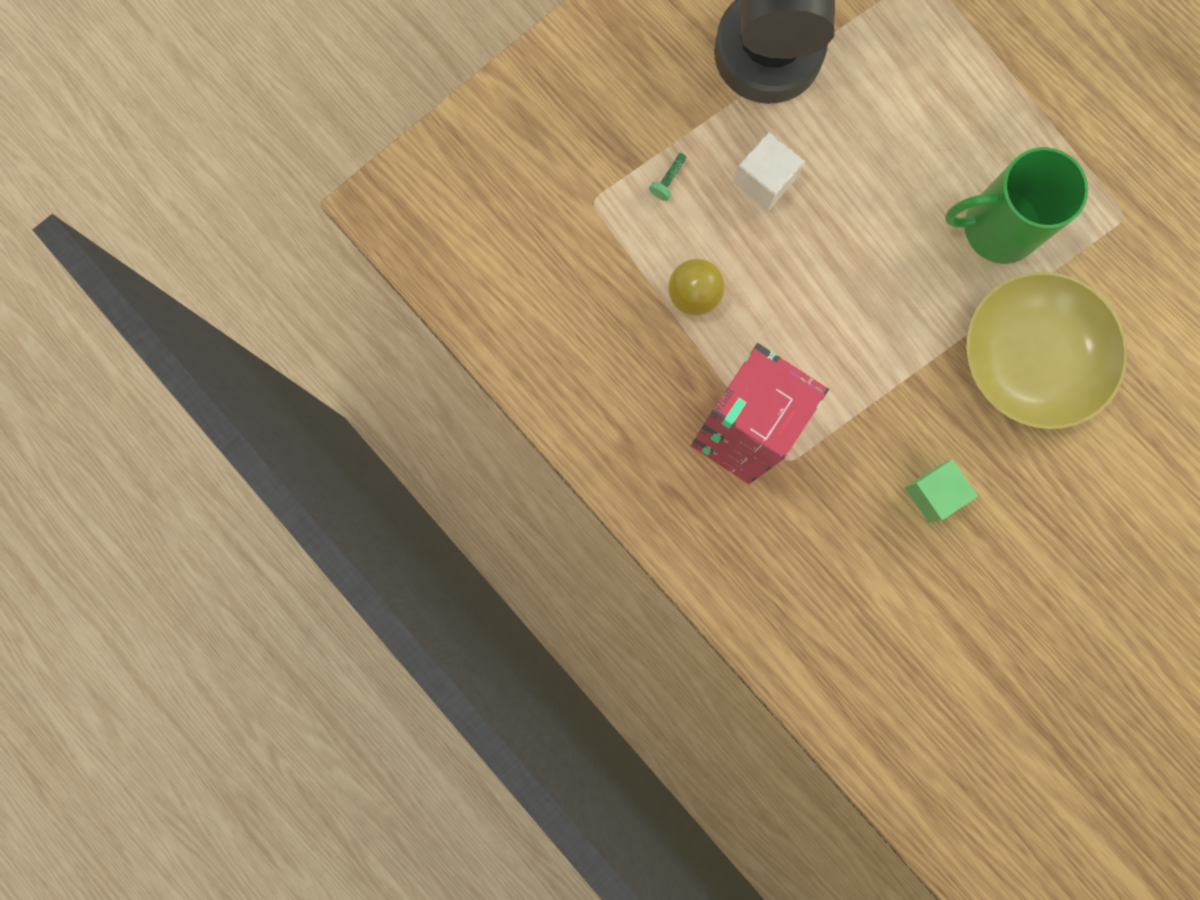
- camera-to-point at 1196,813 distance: 102.2 centimetres
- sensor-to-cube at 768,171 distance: 105.8 centimetres
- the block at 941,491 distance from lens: 102.0 centimetres
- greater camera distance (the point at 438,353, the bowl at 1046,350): The point at 438,353
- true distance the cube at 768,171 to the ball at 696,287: 14.2 centimetres
